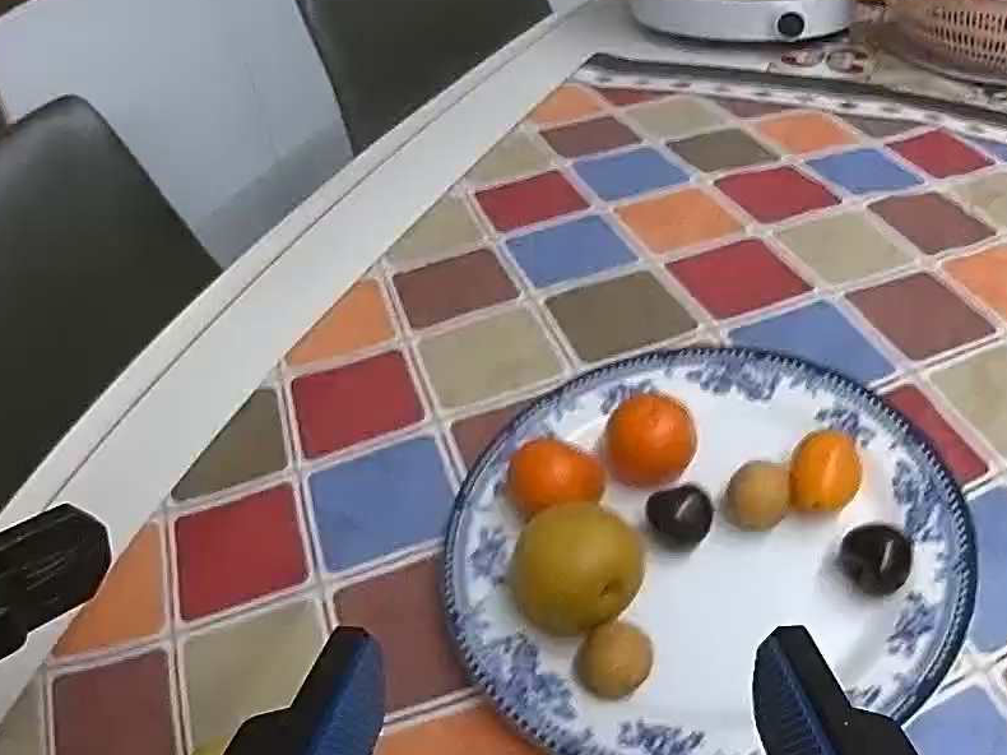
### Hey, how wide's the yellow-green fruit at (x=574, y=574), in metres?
0.05

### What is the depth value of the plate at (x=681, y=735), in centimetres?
26

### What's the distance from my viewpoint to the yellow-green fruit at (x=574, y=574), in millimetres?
274

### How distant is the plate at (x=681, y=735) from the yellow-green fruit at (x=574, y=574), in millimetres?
69

